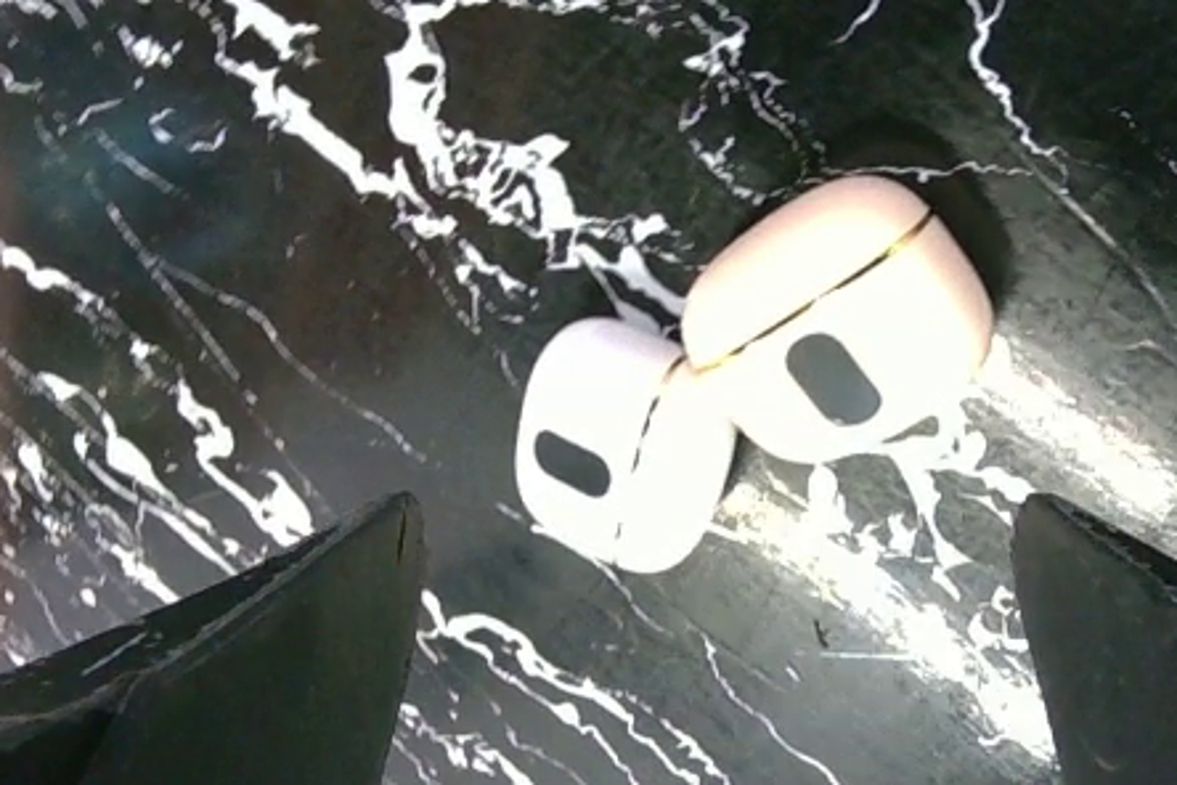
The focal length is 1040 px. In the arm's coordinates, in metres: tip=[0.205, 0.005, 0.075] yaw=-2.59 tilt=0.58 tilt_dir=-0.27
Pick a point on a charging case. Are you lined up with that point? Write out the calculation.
Charging case: pixel (839, 322)
Spot straight below the gripper: (810, 397)
Offset right in the image ≈ 0.005 m
Offset up in the image ≈ 0.016 m
Image right, in the arm's axes = (cos(yaw), sin(yaw)) = (cos(-2.59), sin(-2.59)) = (-0.852, -0.524)
Image up, in the arm's axes = (-sin(yaw), cos(yaw)) = (0.524, -0.852)
Move = offset right × image right + offset up × image up = 0.005 × (-0.852, -0.524) + 0.016 × (0.524, -0.852) = (0.004, -0.016) m
Target = tip + move = (0.205, 0.005) + (0.004, -0.016) = (0.209, -0.011) m
Distance to move = √(0.004² + (-0.016)²) = 0.016 m
Lined up (within 0.02 m)? 0.016 < 0.02, so yes
